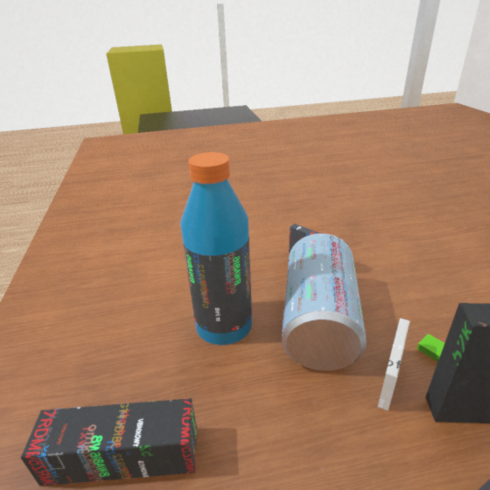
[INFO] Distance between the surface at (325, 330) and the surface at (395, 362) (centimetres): 5.4cm
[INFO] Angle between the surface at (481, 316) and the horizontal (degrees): 0 deg
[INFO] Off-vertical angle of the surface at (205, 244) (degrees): 0 deg
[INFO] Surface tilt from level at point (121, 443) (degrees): 1 deg
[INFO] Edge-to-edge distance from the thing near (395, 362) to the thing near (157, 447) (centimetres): 13.7cm
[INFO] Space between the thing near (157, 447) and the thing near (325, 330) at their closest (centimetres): 8.6cm
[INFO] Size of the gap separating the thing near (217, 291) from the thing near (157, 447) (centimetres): 8.0cm
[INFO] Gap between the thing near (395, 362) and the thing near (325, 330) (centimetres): 1.9cm
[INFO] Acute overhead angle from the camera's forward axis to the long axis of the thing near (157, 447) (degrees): 88 deg
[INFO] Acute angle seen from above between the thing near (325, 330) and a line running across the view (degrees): 81 deg
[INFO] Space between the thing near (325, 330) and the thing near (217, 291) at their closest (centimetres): 3.1cm
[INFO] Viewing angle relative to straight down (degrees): 57 deg
